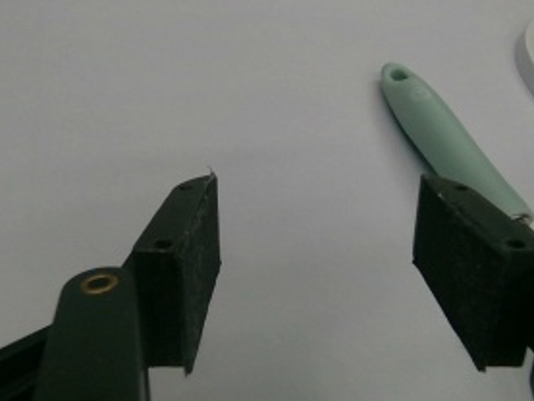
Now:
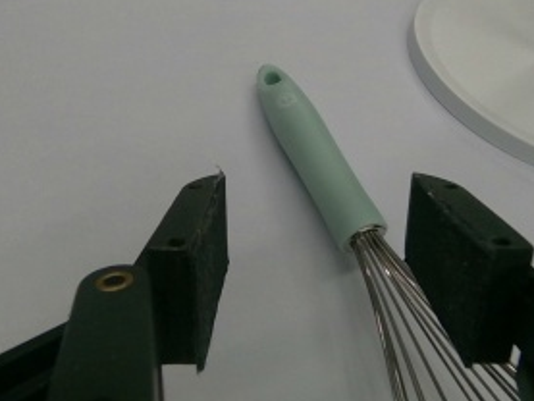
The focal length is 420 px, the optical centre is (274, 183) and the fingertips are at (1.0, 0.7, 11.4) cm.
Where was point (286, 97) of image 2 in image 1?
[420, 91]
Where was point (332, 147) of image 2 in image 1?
[469, 140]
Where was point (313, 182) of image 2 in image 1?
[450, 171]
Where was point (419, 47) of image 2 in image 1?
[533, 63]
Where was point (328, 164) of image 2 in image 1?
[468, 155]
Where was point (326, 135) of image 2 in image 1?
[462, 130]
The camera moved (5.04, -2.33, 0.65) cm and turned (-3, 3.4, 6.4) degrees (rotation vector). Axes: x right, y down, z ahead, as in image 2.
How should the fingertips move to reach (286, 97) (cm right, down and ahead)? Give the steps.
Same point in image 1: (420, 91)
Lens distortion: small
Without the rotation = (420, 91) rotated by (3, -3.4, -6.4) degrees = (382, 55)
Shift in x = 382 - 286 = 96 px
Pixels from centre = 382 - 274 = 108 px
Depth = (focal length · move right - pixels from centre · move ahead) / shift = (420 · 5.04 - 108 · 0.65) / 96 = (2116.8 - 70.2) / 96 = 2046.6 / 96 = 21.3 cm
Right of the camera = (x - centre x) · depth / focal length = (286 - 274) · 21.3 / 420 = 0.6 cm
Down from the camera = (y - centre y) · depth / focal length = (97 - 183) · 21.3 / 420 = -4.4 cm
From the fingertips = (right, down, depth) - fingertips = (0.6, -4.4, 21.3) - (1.0, 0.7, 11.4) = (-0.4, -5.1, 9.9) cm
Is that point where the fingertips would close? no
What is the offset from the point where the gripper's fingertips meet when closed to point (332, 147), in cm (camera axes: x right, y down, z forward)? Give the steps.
Same point in image 1: (469, 140)
Lens distortion: small
Without the rotation = (469, 140) rotated by (3, -3.4, -6.4) degrees = (434, 99)
Shift in x = 434 - 332 = 102 px
Pixels from centre = 434 - 274 = 160 px
Depth = (focal length · move right - pixels from centre · move ahead) / shift = (420 · 5.04 - 160 · 0.65) / 102 = (2116.8 - 104) / 102 = 2012.8 / 102 = 19.7 cm
Right of the camera = (x - centre x) · depth / focal length = (332 - 274) · 19.7 / 420 = 2.7 cm
Down from the camera = (y - centre y) · depth / focal length = (147 - 183) · 19.7 / 420 = -1.7 cm
From the fingertips = (right, down, depth) - fingertips = (2.7, -1.7, 19.7) - (1.0, 0.7, 11.4) = (1.7, -2.4, 8.3) cm
Is that point where the fingertips would close? no
